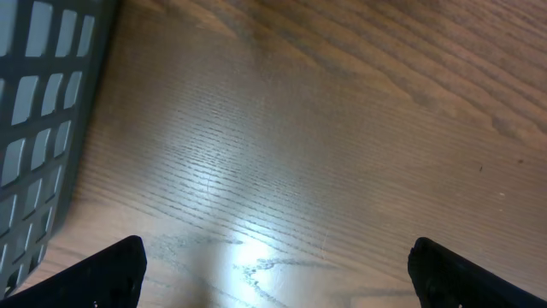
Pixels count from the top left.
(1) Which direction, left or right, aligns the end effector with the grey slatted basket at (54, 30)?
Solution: left
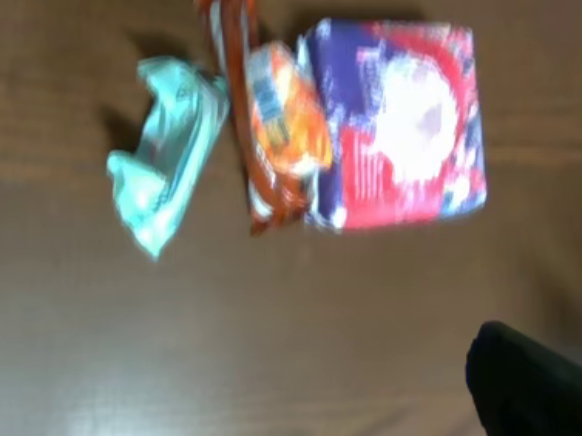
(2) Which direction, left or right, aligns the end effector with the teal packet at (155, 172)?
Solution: left
